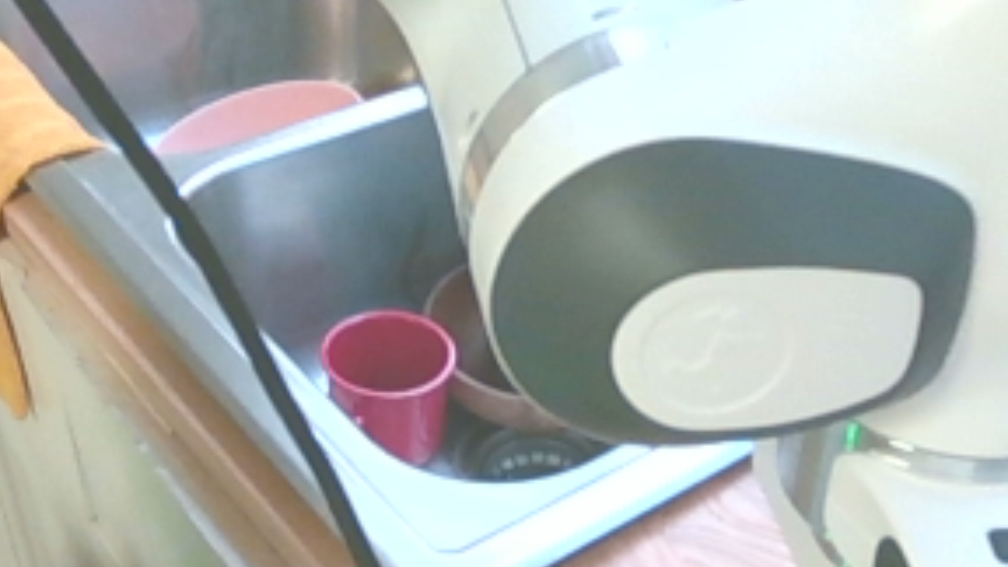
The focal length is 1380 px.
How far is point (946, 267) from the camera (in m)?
0.301
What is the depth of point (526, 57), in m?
0.338
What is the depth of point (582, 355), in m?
0.304
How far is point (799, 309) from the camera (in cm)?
29.8
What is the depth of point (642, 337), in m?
0.300
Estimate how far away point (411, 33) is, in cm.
39.3
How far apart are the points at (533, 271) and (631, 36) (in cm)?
6.4
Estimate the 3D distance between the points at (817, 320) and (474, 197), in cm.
8.6
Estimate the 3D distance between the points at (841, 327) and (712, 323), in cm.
2.9
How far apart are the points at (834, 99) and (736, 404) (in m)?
0.071
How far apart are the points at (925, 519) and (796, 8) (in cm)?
13.7
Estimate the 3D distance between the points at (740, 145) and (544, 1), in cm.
8.6
